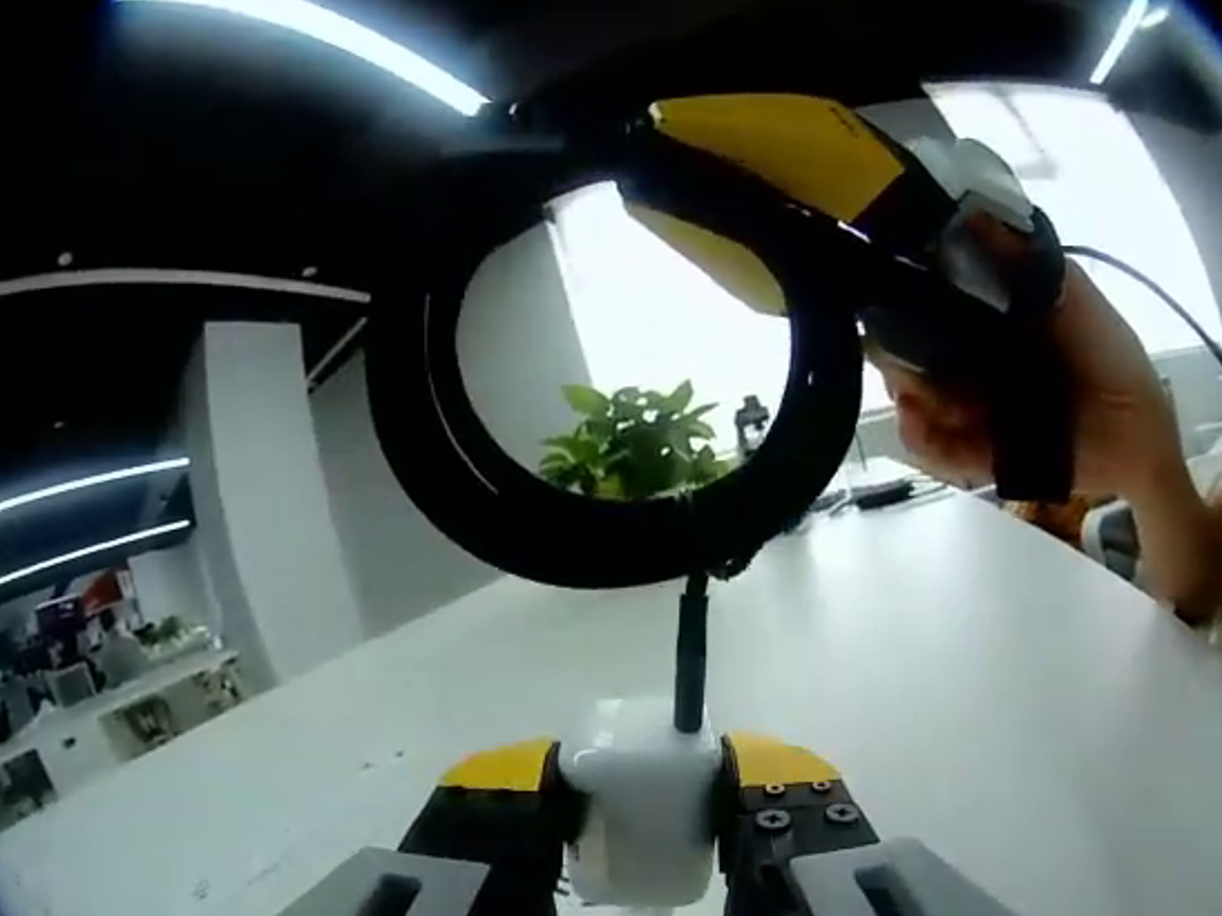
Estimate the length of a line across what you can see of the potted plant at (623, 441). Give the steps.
Actual span ≈ 30.8 cm
Edge pixels: (547, 444), (712, 438)
Span in the image = √((712 - 547)² + (444 - 438)²) = 165 px
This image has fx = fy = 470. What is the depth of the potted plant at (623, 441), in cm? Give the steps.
Distance = focal length · actual span / span in the image = 470 · 30.8 / 165 = 87.7 cm
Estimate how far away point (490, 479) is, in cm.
9.3
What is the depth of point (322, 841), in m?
0.212
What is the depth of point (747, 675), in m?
0.335
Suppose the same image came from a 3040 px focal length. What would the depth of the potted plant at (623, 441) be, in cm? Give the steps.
Distance = focal length · actual span / span in the image = 3040 · 30.8 / 165 = 567.5 cm
